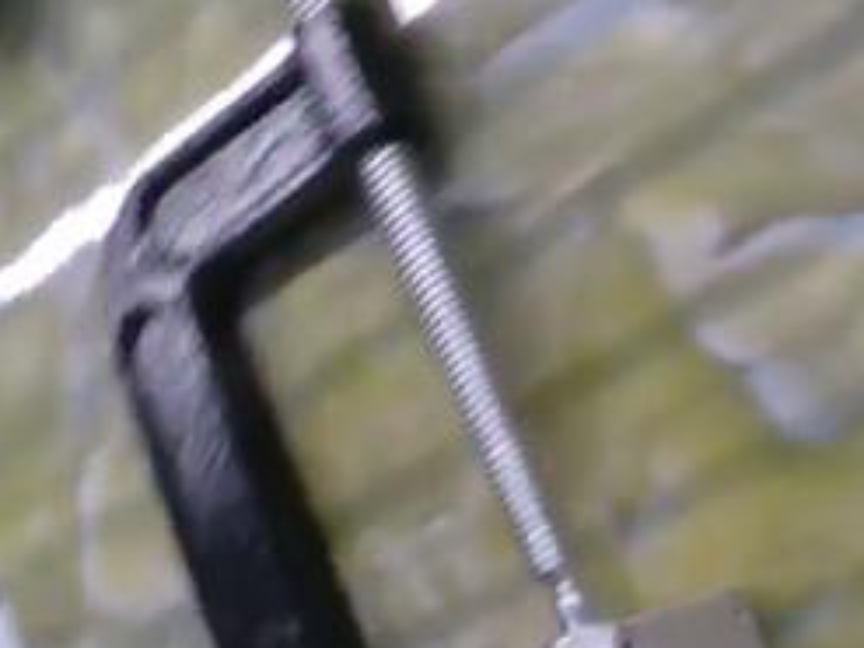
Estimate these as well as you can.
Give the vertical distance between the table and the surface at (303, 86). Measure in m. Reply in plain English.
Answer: It's 0.022 meters up.
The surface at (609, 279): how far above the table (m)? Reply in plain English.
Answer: It's 0.000 meters up.
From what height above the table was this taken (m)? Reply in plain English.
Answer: The camera is at 0.363 meters.
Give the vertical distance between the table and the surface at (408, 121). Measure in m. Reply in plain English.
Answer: It's 0.015 meters up.
